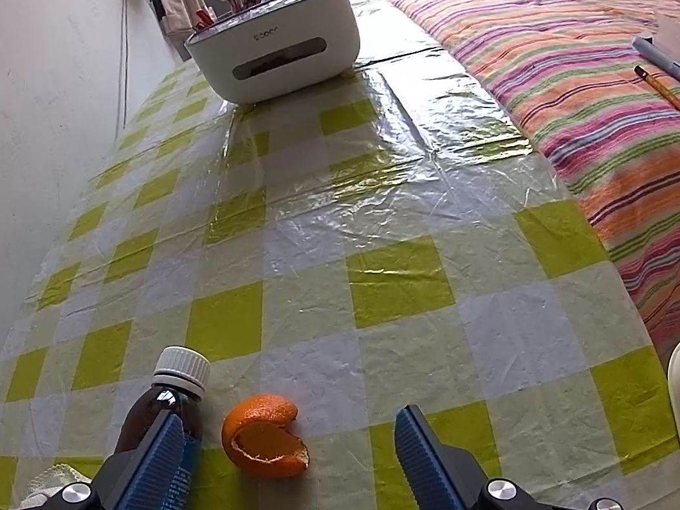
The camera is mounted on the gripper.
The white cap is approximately 1.2 in in width.
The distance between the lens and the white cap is 8.1 in.
